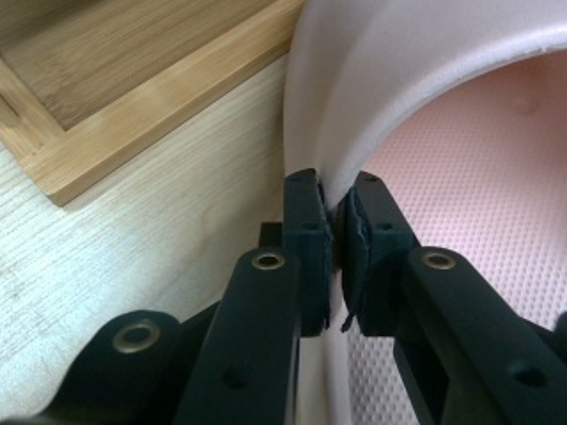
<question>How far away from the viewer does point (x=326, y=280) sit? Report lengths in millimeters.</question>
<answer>About 86 millimetres</answer>
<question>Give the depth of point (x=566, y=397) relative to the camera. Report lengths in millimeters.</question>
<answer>About 46 millimetres</answer>
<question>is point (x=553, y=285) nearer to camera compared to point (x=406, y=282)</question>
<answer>No</answer>
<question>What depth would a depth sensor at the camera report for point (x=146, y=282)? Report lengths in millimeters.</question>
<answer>About 146 millimetres</answer>
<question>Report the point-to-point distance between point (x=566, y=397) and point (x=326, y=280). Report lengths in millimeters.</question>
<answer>About 48 millimetres</answer>
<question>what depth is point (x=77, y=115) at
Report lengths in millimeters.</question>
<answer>About 163 millimetres</answer>
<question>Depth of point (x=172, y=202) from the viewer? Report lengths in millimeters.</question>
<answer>About 158 millimetres</answer>
